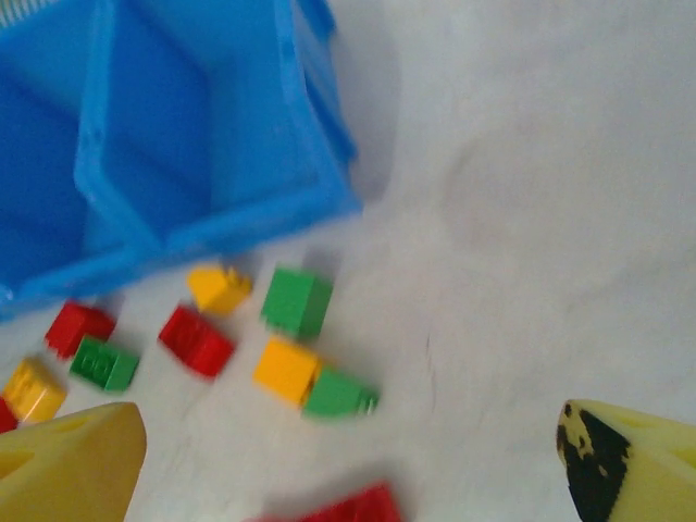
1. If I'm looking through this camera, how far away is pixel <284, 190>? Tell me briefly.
Seen from the camera, pixel <284, 190> lies at a depth of 0.349 meters.
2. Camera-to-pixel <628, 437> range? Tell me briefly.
The distance between the lens and pixel <628, 437> is 0.071 meters.
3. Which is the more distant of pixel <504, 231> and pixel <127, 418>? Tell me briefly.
Given pixel <504, 231> and pixel <127, 418>, the farther one from the lens is pixel <504, 231>.
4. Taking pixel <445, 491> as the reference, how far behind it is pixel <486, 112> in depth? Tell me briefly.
Measured from the camera, pixel <486, 112> sits behind pixel <445, 491> by 0.063 meters.
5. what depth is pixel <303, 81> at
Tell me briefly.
From the viewpoint of this photo, pixel <303, 81> is 0.235 meters away.
